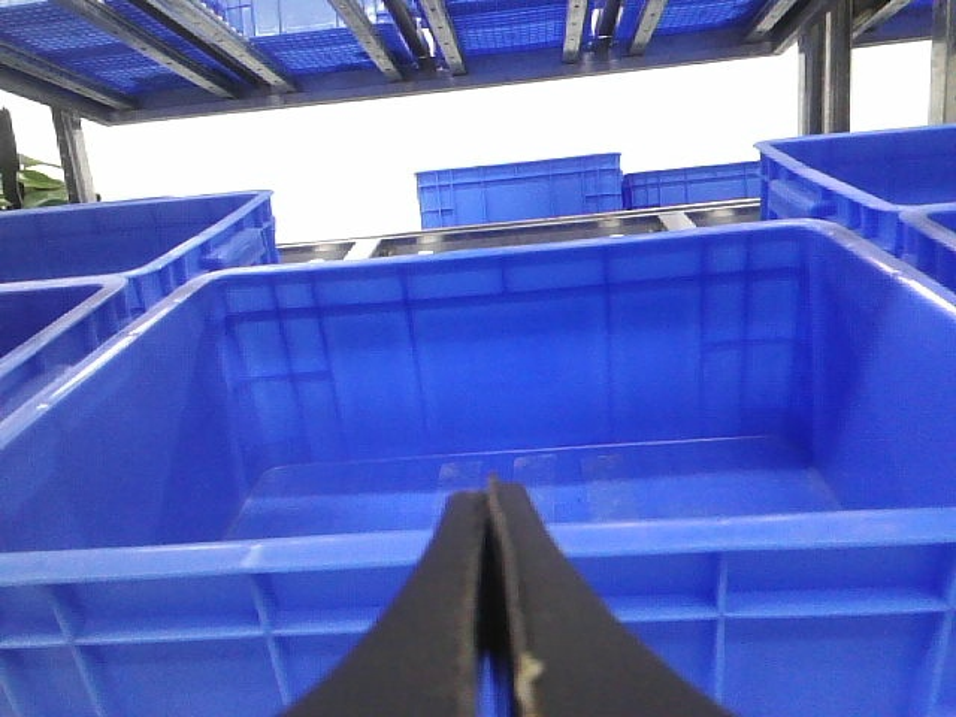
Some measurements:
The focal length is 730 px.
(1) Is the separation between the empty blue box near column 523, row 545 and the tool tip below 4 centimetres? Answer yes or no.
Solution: yes
